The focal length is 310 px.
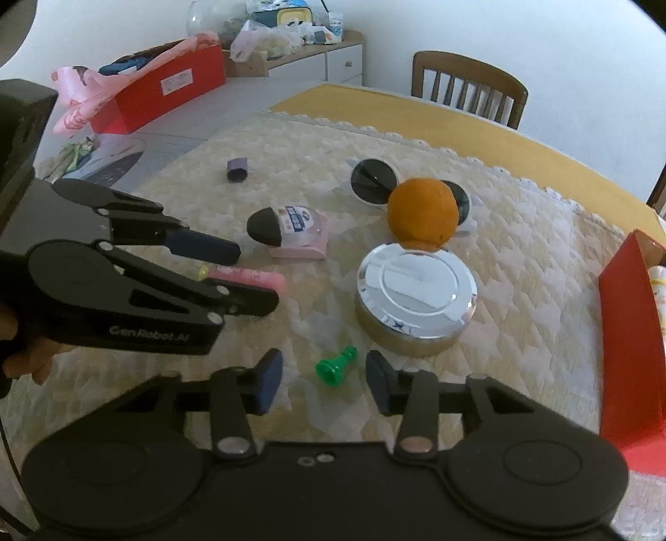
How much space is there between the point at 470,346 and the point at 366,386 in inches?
2.81

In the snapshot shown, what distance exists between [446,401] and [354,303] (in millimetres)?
114

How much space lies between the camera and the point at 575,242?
23.3 centimetres

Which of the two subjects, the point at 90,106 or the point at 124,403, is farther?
the point at 90,106

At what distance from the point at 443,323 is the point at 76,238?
18.9 centimetres

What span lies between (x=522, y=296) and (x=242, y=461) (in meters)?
0.220

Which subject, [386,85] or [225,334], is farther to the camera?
[386,85]

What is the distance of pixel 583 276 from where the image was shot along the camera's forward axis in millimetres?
206

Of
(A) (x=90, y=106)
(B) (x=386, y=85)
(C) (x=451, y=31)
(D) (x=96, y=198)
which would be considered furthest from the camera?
(B) (x=386, y=85)

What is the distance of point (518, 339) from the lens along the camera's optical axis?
0.176m

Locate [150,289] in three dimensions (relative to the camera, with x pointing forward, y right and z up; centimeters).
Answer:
(10.8, -6.9, -0.2)

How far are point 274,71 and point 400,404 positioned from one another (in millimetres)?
776

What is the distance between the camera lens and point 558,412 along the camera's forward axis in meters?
0.142

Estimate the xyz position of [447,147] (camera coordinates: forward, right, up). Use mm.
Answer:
(335, 150, 169)

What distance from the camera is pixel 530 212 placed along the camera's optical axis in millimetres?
258

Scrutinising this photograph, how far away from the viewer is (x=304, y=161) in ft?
1.023

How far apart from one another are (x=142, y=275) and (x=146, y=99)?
0.538 meters

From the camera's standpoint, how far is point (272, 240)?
0.210m

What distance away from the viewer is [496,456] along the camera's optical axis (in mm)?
48

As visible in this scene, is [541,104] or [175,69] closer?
[175,69]

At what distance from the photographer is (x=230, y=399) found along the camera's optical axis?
0.074m

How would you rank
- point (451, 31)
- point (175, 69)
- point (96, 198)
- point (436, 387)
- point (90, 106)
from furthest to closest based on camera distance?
point (451, 31) → point (175, 69) → point (90, 106) → point (96, 198) → point (436, 387)

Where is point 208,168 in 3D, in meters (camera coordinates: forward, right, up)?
(0.316, -0.132, 0.131)
